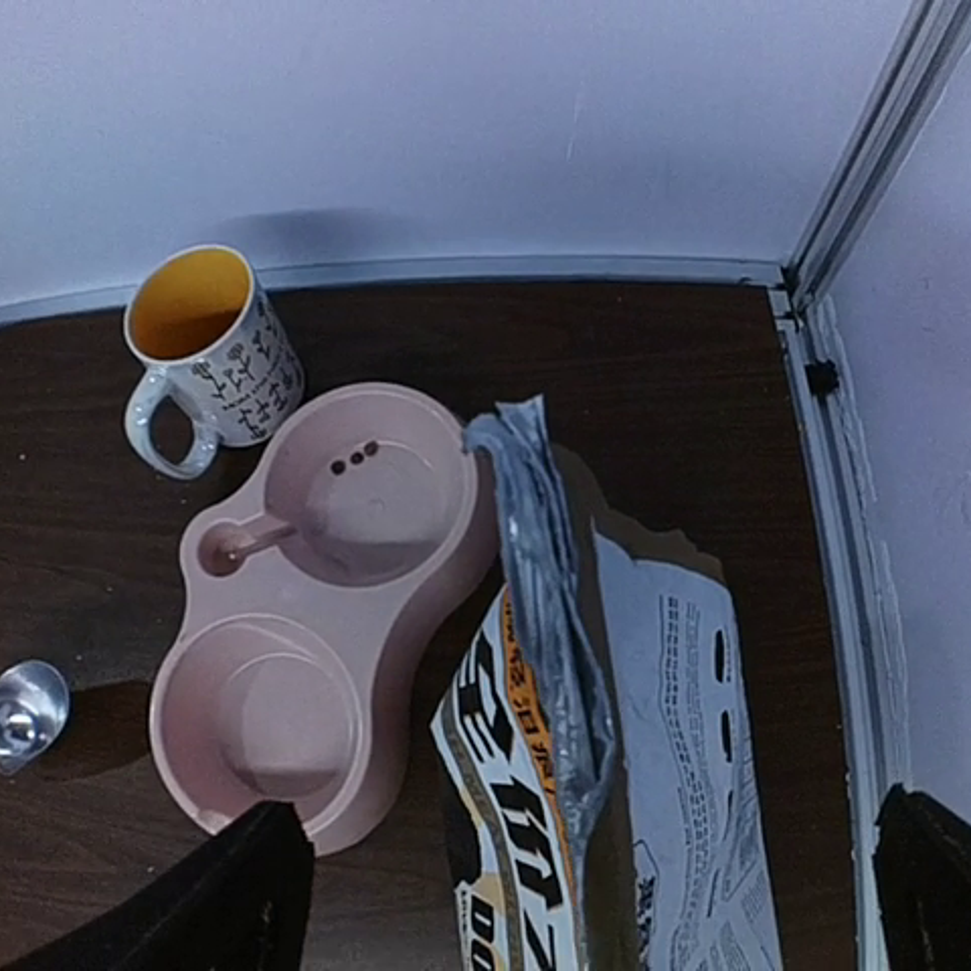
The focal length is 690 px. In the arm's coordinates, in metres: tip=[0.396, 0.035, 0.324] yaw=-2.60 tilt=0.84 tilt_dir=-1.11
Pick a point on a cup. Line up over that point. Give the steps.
Cup: pixel (201, 324)
Spot straight below the gripper: (547, 789)
Offset right in the image ≈ -0.231 m
Offset up in the image ≈ 0.268 m
Image right, in the arm's axes = (cos(yaw), sin(yaw)) = (cos(-2.60), sin(-2.60)) = (-0.857, -0.516)
Image up, in the arm's axes = (-sin(yaw), cos(yaw)) = (0.516, -0.857)
Move = offset right · image right + offset up · image up = -0.231 · (-0.857, -0.516) + 0.268 · (0.516, -0.857) = (0.336, -0.110) m
New position = tip + move = (0.396, 0.035) + (0.336, -0.110) = (0.732, -0.075) m
Distance to move = √(0.336² + (-0.110)²) = 0.354 m
Already lined up (within 0.02 m)? 0.354 ≥ 0.02, so no
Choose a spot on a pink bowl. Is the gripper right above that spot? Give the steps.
Pink bowl: pixel (326, 571)
Spot straight below the gripper: (547, 789)
Offset right in the image ≈ -0.131 m
Offset up in the image ≈ 0.121 m
Image right, in the arm's axes = (cos(yaw), sin(yaw)) = (cos(-2.60), sin(-2.60)) = (-0.857, -0.516)
Image up, in the arm's axes = (-sin(yaw), cos(yaw)) = (0.516, -0.857)
Move = offset right · image right + offset up · image up = -0.131 · (-0.857, -0.516) + 0.121 · (0.516, -0.857) = (0.175, -0.036) m
New position = tip + move = (0.396, 0.035) + (0.175, -0.036) = (0.571, -0.001) m
Distance to move = √(0.175² + (-0.036)²) = 0.179 m
Lined up (within 0.02 m)? 0.179 ≥ 0.02, so no
